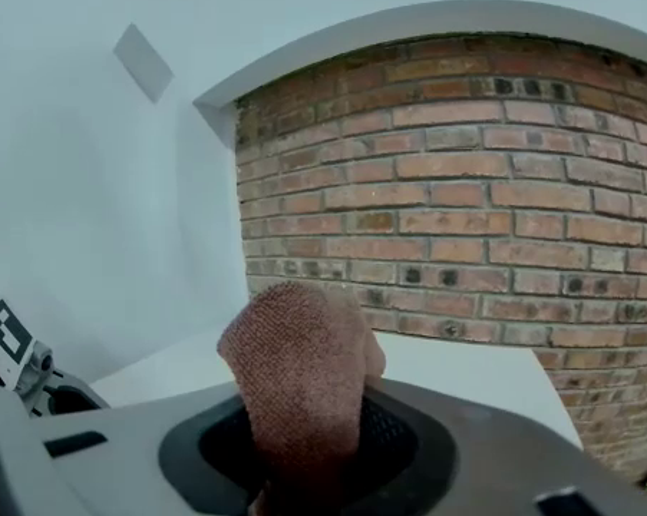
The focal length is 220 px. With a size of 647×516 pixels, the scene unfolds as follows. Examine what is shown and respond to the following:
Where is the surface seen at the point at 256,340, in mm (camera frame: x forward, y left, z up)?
(65, 22, -27)

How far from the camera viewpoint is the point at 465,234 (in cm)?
42.3

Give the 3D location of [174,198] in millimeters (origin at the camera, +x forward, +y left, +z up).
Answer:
(510, 402, 168)

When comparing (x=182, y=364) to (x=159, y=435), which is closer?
(x=159, y=435)

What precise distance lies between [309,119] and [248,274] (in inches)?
19.98

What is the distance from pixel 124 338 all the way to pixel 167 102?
0.663 meters

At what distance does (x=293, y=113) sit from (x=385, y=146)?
0.928ft

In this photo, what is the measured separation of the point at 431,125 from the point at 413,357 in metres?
0.502

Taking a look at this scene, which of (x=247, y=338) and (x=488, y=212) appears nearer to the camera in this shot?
(x=247, y=338)

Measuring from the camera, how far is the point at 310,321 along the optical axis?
0.071m

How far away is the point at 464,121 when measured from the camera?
1.278 feet

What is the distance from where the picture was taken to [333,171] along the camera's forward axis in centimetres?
53.1

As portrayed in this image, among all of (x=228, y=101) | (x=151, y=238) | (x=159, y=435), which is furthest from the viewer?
(x=228, y=101)

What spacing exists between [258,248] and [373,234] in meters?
0.359

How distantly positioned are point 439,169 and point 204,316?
2.367 ft

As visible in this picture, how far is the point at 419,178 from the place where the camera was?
44.9 centimetres

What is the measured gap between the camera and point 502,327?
0.404 m

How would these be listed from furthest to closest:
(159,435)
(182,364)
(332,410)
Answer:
(182,364)
(332,410)
(159,435)

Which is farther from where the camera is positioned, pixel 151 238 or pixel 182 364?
pixel 151 238

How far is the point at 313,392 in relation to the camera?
0.211 ft

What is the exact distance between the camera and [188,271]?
1.790 ft

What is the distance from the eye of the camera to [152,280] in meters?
0.459

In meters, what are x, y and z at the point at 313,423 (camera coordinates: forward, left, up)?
(0.063, 0.003, -0.056)
